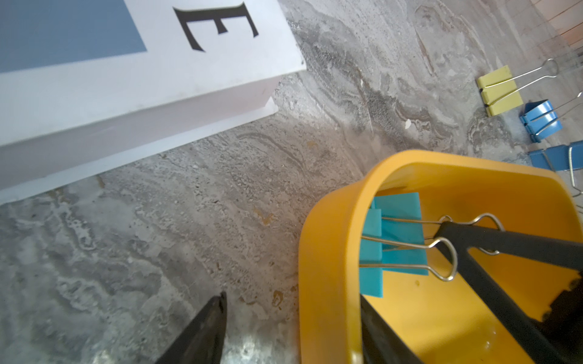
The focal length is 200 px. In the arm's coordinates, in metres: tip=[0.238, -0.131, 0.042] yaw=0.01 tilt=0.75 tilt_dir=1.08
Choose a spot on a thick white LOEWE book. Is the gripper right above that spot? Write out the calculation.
Thick white LOEWE book: pixel (126, 79)
Going straight down, the gripper lands at: (288, 299)
Gap right in the image ≈ -0.065 m
Gap up in the image ≈ 0.079 m
Image right, in the arm's axes = (cos(yaw), sin(yaw)) = (cos(0.01), sin(0.01)) = (1.000, 0.010)
Image up, in the arm's axes = (-sin(yaw), cos(yaw)) = (-0.010, 1.000)
Move = gap right · image right + gap up · image up = -0.065 · (1.000, 0.010) + 0.079 · (-0.010, 1.000) = (-0.066, 0.078) m
Target = tip + move = (0.238, -0.131) + (-0.066, 0.078) = (0.172, -0.053) m
Length of the move = √((-0.066)² + 0.078²) = 0.102 m
Lined up (within 0.02 m)? 0.102 ≥ 0.02, so no
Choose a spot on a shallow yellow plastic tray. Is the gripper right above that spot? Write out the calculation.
Shallow yellow plastic tray: pixel (442, 320)
Going straight down, the gripper lands at: (288, 299)
Gap right in the image ≈ 0.153 m
Gap up in the image ≈ -0.044 m
Image right, in the arm's axes = (cos(yaw), sin(yaw)) = (cos(0.01), sin(0.01)) = (1.000, 0.010)
Image up, in the arm's axes = (-sin(yaw), cos(yaw)) = (-0.010, 1.000)
Move = gap right · image right + gap up · image up = 0.153 · (1.000, 0.010) + (-0.044) · (-0.010, 1.000) = (0.153, -0.042) m
Target = tip + move = (0.238, -0.131) + (0.153, -0.042) = (0.391, -0.173) m
Length of the move = √(0.153² + (-0.042)²) = 0.159 m
Lined up (within 0.02 m)? 0.159 ≥ 0.02, so no
